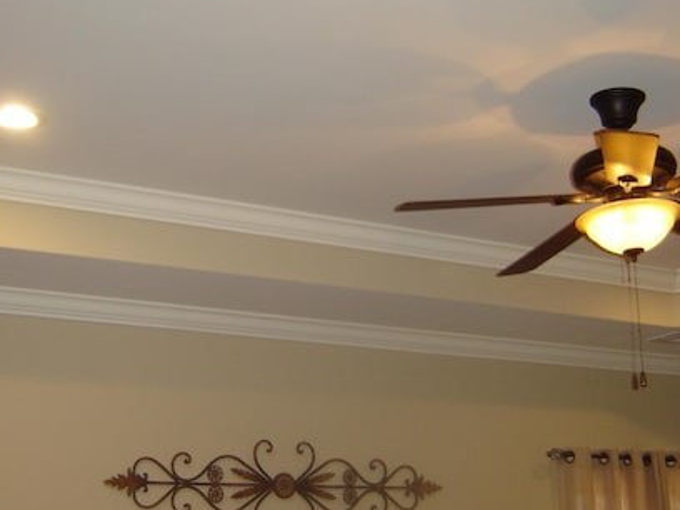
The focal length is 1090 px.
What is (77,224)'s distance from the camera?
11.7 ft

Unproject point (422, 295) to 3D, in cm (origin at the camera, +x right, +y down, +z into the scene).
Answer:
(31, 15, 407)

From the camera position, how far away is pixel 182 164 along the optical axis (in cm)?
342

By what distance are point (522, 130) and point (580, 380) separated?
2160mm

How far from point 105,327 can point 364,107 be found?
1.54 meters

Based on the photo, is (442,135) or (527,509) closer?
(442,135)

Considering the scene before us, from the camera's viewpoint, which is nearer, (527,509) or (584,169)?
(584,169)

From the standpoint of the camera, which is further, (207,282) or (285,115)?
(207,282)

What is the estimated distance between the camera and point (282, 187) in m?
3.61

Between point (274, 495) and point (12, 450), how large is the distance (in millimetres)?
996

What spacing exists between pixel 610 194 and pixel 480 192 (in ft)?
3.45

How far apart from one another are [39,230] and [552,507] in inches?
102

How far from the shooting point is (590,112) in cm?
309

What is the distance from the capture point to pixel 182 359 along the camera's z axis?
418cm

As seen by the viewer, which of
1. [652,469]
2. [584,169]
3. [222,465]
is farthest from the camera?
[652,469]

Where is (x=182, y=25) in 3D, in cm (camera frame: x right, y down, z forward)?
(-37, -54, 261)

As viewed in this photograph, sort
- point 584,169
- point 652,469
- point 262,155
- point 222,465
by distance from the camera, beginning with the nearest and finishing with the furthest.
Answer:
1. point 584,169
2. point 262,155
3. point 222,465
4. point 652,469

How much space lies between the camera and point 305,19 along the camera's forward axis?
2.58 meters

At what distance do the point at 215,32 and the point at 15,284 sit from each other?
159 cm

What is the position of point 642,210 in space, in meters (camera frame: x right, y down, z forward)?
(0.72, -0.10, 2.59)

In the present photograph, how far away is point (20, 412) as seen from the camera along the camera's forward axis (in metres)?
3.86

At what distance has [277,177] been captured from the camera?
352cm

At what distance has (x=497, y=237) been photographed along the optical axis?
4146 mm
